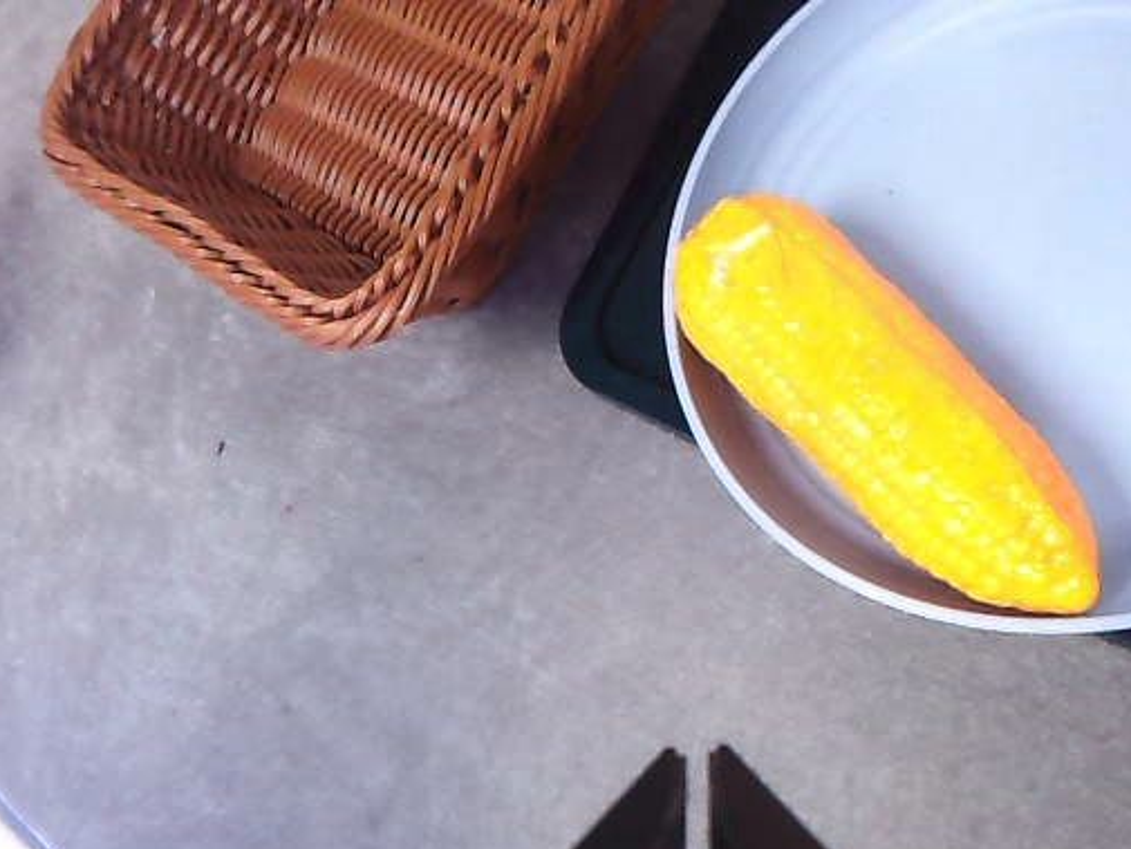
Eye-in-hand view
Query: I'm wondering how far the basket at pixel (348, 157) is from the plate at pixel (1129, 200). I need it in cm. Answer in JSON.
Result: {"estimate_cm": 25.5}
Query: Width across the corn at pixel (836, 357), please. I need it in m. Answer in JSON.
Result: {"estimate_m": 0.042}
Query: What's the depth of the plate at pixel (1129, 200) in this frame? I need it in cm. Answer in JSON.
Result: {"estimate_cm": 26.4}
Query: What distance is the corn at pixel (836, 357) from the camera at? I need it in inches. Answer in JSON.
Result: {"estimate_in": 9.4}
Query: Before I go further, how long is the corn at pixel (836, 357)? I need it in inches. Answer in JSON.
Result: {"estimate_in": 5.1}
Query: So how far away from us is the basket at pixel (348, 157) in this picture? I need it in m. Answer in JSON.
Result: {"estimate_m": 0.355}
